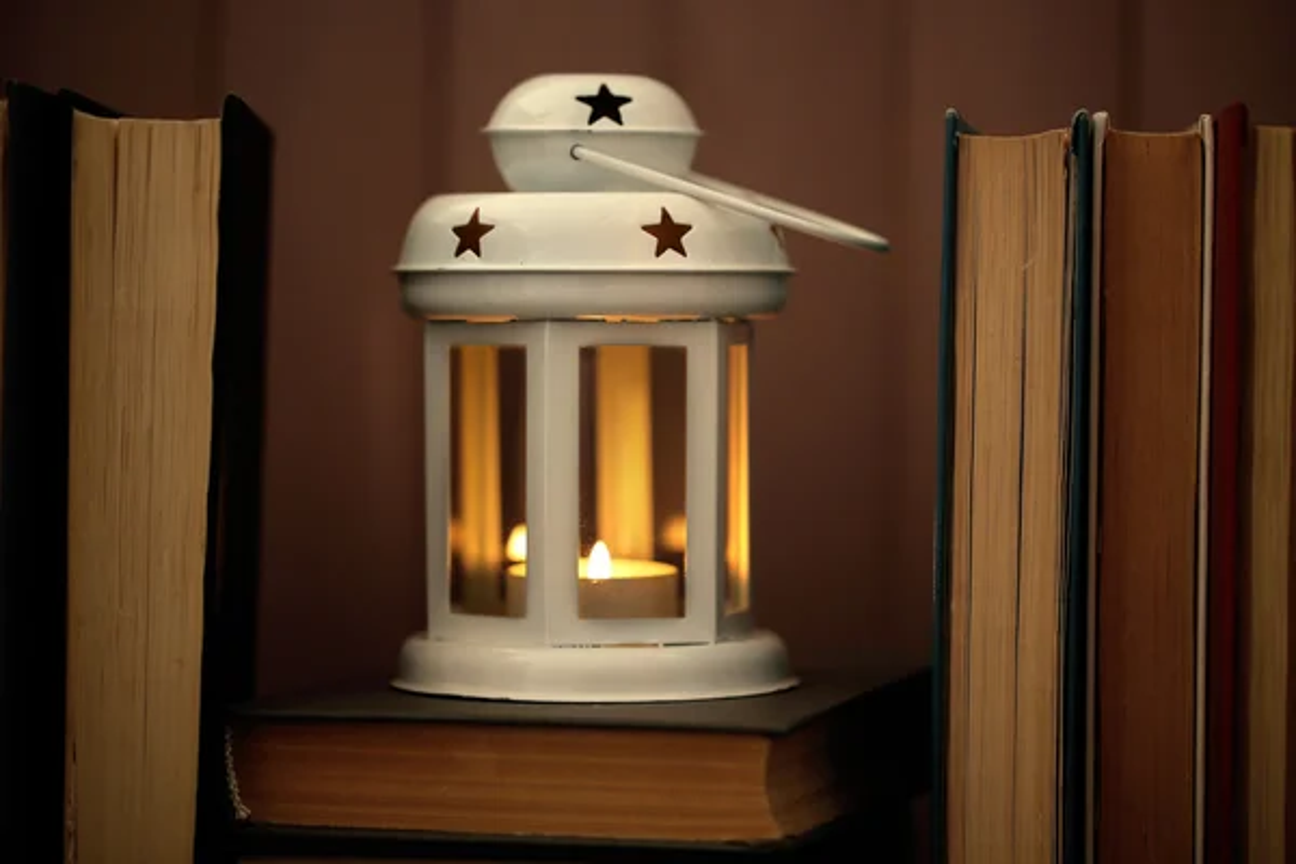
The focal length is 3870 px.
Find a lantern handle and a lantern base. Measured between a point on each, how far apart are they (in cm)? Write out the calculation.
Lantern handle: pixel (739, 199), depth ≈ 88.2 cm
Lantern base: pixel (595, 670), depth ≈ 88.2 cm
Difference across the image ≈ 11.2 cm
Depth difference = 88.2 - 88.2 = 0.0 cm
Distance = √(difference across the image² + depth difference²) = √(11.2² + 0.0²) = 11.2 cm
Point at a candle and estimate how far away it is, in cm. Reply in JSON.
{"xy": [605, 582], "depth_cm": 90.5}
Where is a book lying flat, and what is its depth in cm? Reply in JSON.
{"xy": [579, 761], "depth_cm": 84.8}
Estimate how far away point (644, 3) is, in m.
0.989
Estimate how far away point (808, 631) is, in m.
0.990
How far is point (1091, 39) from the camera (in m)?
0.973
